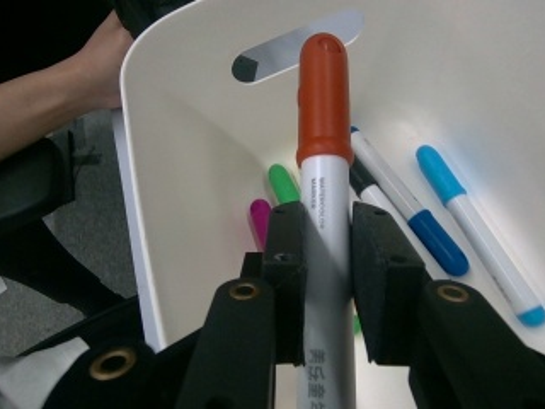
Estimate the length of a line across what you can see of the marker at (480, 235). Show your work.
True size ≈ 13.2 cm
Edge pixels: (423, 147), (538, 324)
Size in the image = √((538 - 423)² + (324 - 147)²) = 211 px
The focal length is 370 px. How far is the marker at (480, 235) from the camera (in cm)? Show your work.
Depth = focal length × true size / size in the image = 370 × 13.2 / 211 = 23.1 cm
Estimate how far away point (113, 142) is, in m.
1.297
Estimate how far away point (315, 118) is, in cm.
12.2
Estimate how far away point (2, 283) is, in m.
1.114
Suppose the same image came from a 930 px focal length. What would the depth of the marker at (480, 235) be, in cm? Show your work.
Depth = focal length × true size / size in the image = 930 × 13.2 / 211 = 58.2 cm
